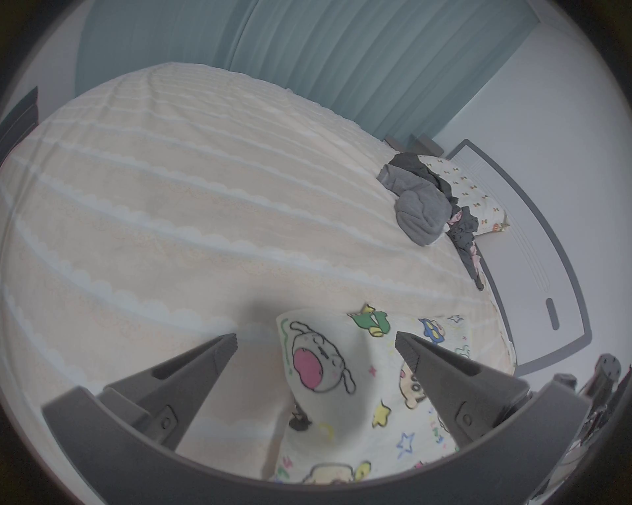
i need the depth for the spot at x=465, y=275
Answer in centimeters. Approximately 46.7 centimeters
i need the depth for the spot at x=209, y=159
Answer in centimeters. Approximately 20.2 centimeters
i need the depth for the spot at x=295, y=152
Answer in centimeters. Approximately 31.8 centimeters
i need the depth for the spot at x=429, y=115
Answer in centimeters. Approximately 103.7 centimeters
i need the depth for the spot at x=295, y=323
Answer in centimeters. Approximately 11.2 centimeters
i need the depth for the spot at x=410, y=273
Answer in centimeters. Approximately 27.8 centimeters
